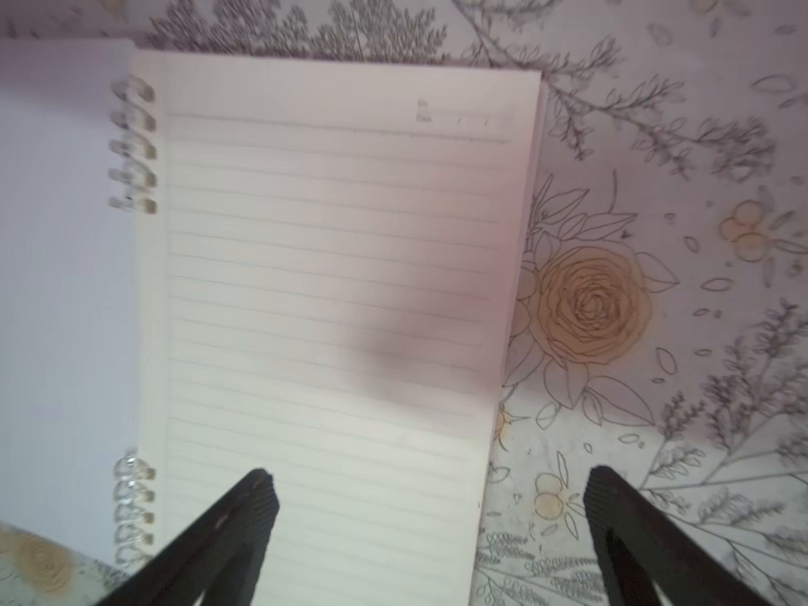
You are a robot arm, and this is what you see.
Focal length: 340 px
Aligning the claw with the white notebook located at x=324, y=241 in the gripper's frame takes 4 cm left and 5 cm up.
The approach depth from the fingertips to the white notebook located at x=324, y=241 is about 6 cm.
